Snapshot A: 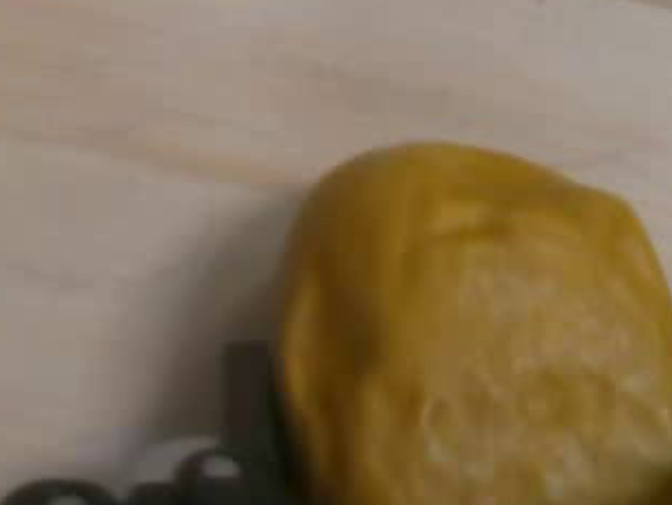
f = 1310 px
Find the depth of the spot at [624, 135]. 9.3 in
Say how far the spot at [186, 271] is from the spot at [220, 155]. 0.8 in
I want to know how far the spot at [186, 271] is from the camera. 8.6 in
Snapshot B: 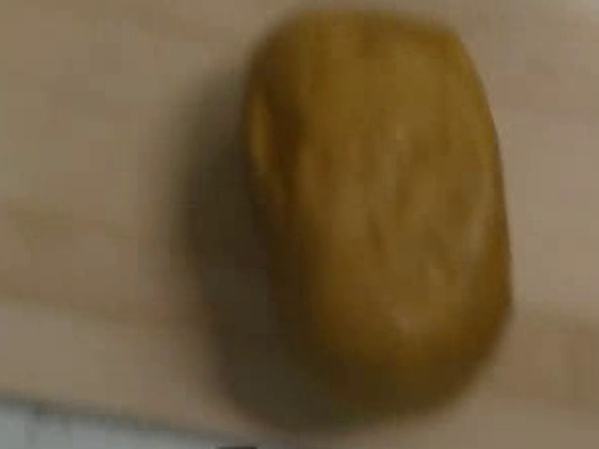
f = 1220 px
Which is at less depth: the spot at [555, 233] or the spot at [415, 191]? the spot at [415, 191]
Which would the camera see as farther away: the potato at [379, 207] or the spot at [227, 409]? the spot at [227, 409]
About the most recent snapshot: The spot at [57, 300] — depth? 11.8 in
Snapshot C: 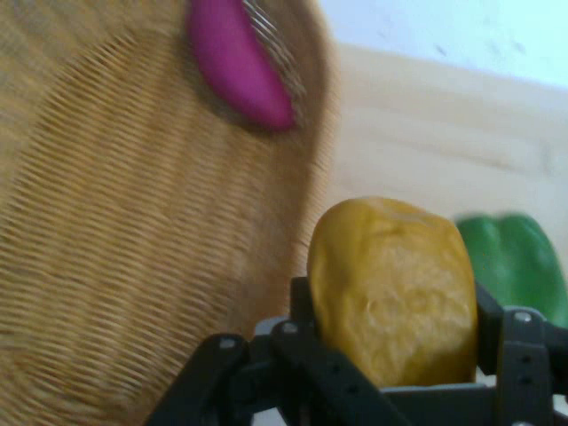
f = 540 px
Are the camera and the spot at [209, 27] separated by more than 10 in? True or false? true
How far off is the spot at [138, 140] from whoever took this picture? 14.9 in
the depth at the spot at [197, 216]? 14.3 in
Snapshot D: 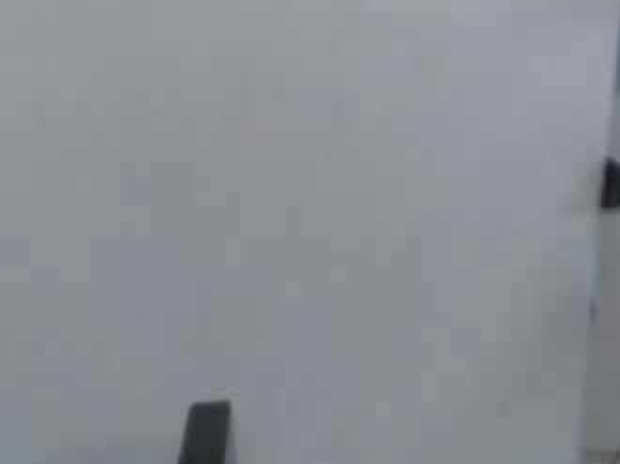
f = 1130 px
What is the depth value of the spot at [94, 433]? 13.6 in
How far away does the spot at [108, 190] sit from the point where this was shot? 13.2 in
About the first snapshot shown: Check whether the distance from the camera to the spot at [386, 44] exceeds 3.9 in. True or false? true
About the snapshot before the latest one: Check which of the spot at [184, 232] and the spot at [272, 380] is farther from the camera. the spot at [184, 232]
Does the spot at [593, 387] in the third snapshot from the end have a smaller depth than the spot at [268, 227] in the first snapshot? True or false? false
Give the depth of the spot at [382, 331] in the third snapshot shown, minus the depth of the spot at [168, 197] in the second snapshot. -6.7 in
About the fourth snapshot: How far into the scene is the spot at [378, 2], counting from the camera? 13.5 in
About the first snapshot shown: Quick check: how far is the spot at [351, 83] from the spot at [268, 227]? 1.2 in
